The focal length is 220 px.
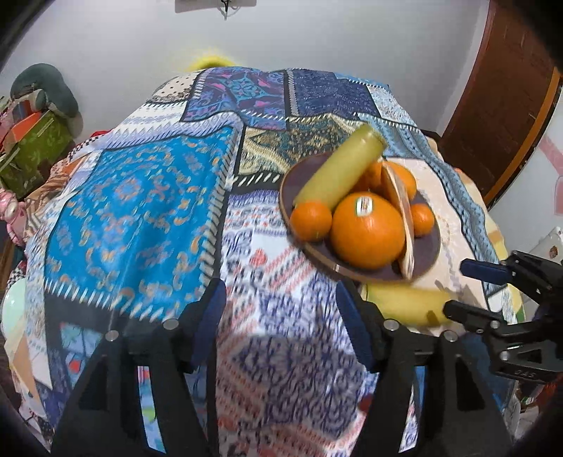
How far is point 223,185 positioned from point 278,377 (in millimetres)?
191

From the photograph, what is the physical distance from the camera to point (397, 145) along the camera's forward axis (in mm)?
360

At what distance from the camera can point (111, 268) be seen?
0.15m

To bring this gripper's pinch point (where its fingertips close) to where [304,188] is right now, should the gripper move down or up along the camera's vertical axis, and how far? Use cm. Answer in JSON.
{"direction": "up", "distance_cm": 7.0}

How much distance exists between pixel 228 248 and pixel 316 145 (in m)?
0.21

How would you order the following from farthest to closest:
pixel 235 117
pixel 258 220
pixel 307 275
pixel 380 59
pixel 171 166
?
1. pixel 380 59
2. pixel 235 117
3. pixel 171 166
4. pixel 258 220
5. pixel 307 275

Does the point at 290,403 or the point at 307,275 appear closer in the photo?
the point at 290,403

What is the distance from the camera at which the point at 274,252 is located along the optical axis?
0.614 ft

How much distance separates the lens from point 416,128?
1.334ft

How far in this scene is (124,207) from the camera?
0.18 metres

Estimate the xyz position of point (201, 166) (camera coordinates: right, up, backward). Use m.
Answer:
(-0.101, 0.076, -0.250)

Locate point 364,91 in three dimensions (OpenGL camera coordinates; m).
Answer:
(0.202, 0.334, -0.434)

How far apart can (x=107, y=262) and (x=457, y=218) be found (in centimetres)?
44.2

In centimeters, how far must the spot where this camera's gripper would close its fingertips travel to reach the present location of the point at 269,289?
4.2

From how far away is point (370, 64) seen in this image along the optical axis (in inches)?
41.01

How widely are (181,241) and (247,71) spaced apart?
17.84 inches

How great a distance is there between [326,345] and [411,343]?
0.342 ft

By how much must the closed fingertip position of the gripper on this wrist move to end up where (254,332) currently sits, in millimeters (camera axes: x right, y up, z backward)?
(-20, -44, -16)

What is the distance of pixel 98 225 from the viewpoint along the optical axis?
0.16 meters

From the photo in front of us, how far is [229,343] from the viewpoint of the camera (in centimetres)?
14.0

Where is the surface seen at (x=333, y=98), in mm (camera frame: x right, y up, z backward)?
(106, 269, -389)

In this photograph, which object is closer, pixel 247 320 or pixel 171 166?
pixel 247 320

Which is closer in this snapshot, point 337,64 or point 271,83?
point 271,83

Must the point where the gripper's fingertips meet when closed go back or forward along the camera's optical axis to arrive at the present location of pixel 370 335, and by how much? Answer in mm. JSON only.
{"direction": "back", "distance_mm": 61}

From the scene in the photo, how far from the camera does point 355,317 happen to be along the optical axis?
85mm

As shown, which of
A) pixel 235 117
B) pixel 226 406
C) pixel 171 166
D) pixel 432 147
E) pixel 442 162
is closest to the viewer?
pixel 226 406

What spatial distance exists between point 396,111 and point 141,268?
57.6cm
